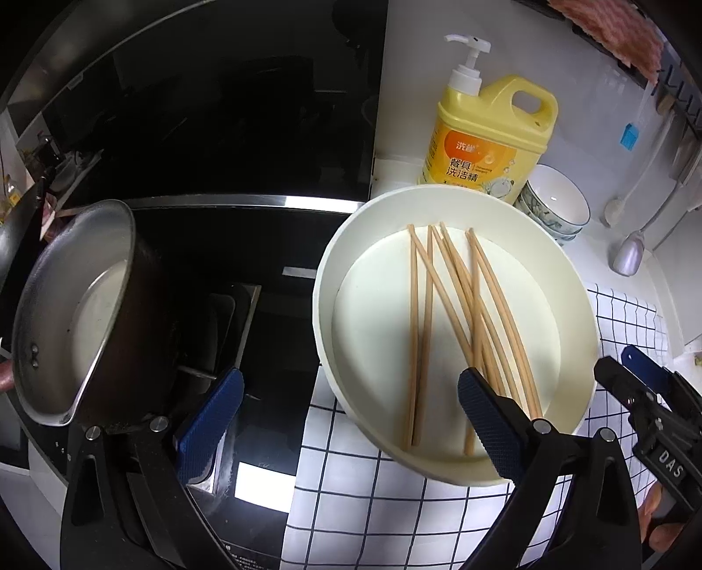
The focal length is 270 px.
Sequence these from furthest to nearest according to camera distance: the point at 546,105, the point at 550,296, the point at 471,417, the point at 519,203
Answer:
the point at 519,203 > the point at 550,296 > the point at 546,105 > the point at 471,417

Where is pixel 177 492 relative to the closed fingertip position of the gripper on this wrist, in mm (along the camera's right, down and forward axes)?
(-40, 11, -92)

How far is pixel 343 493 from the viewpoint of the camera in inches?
7.33

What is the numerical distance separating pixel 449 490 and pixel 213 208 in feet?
1.518

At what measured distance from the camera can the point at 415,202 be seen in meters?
0.276

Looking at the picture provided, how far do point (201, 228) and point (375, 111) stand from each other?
0.278 m

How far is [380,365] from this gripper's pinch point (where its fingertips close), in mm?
106

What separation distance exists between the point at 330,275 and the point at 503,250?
0.748 feet

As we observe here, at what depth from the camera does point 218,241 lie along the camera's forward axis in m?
0.324

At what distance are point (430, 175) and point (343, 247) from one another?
15.3cm

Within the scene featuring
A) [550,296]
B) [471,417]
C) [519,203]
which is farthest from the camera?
[519,203]

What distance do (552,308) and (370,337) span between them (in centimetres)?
23.0

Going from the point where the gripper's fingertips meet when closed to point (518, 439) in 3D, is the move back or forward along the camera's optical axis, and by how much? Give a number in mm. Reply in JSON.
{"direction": "back", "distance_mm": 71}

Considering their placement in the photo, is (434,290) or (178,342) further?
(434,290)

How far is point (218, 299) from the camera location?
0.277m

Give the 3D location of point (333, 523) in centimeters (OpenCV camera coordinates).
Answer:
(-1.6, 20.0, 17.0)

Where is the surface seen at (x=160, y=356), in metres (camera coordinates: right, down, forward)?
(-0.138, 0.046, 0.155)

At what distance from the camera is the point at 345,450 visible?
0.208 metres

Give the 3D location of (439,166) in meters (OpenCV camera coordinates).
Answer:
(0.102, -0.147, 0.276)

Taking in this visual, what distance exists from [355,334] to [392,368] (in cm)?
4.6

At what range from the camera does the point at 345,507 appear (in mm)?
180

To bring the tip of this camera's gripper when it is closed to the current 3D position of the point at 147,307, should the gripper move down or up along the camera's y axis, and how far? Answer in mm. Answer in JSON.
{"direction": "up", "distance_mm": 26}

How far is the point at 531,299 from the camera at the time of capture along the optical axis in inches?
10.66

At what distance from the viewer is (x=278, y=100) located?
22.6cm

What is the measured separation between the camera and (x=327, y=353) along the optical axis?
0.604ft

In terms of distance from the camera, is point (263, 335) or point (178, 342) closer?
point (178, 342)

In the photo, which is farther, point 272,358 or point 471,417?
point 272,358
